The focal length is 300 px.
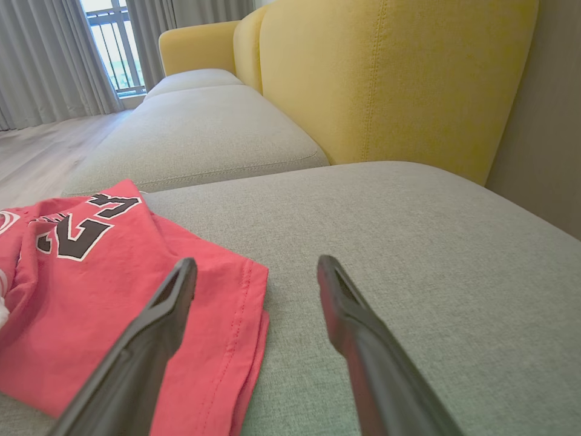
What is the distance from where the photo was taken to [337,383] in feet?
0.52

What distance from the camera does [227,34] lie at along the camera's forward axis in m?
2.39

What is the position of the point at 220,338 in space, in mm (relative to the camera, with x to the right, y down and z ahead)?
(-42, 73, 173)

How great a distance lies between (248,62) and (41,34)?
2.67 meters

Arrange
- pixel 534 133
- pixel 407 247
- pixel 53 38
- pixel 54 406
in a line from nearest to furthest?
pixel 54 406, pixel 407 247, pixel 534 133, pixel 53 38

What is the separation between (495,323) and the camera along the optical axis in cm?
19.7

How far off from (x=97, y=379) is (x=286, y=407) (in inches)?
4.56

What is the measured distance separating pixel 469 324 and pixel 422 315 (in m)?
0.03

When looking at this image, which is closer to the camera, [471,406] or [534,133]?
[471,406]

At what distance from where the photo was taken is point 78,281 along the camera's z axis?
0.19 meters

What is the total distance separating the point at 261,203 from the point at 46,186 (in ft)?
5.45

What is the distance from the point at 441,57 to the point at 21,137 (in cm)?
346.8

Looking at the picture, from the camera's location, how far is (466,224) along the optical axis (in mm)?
297

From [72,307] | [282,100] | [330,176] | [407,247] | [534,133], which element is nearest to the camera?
[72,307]

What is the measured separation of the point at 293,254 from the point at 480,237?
0.17 metres

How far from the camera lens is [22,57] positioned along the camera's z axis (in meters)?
2.73

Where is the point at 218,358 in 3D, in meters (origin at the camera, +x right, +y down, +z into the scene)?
(-0.041, 0.081, 0.163)

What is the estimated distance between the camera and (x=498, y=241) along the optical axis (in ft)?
0.90

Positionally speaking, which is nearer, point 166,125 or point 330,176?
point 330,176

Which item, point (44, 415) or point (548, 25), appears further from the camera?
point (548, 25)

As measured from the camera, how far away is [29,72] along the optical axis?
2.79 metres

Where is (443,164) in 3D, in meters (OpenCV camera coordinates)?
(0.290, -0.101, 0.616)

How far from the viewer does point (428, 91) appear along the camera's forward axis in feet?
1.77
